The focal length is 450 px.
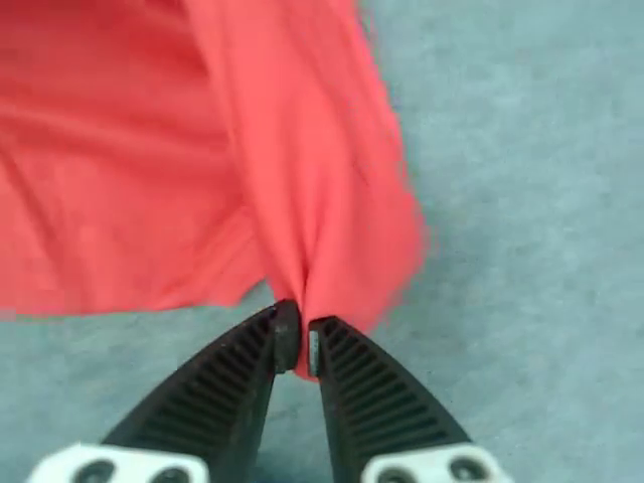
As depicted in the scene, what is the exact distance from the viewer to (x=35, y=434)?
0.228m

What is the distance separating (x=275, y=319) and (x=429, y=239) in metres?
0.149

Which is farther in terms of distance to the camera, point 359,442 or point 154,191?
point 154,191

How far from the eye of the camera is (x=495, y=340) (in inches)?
11.31

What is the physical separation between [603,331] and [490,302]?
96mm

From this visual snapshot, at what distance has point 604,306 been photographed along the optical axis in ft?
0.995

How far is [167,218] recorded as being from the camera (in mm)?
210

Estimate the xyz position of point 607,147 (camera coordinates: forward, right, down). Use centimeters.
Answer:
(27.0, 16.3, -5.6)

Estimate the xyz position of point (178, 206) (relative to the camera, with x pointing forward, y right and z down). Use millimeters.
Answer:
(207, -70, -16)

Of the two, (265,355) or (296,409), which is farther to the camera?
(296,409)

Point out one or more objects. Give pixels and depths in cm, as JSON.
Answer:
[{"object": "red shirt", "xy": [202, 151], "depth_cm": 20.1}]

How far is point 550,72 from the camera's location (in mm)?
247

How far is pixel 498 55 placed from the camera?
0.236 meters

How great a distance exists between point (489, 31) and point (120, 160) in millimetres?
189

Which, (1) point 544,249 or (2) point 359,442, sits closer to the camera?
(2) point 359,442

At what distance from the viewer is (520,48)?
0.782ft

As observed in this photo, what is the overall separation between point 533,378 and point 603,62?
0.199m

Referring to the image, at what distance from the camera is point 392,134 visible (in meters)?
0.210
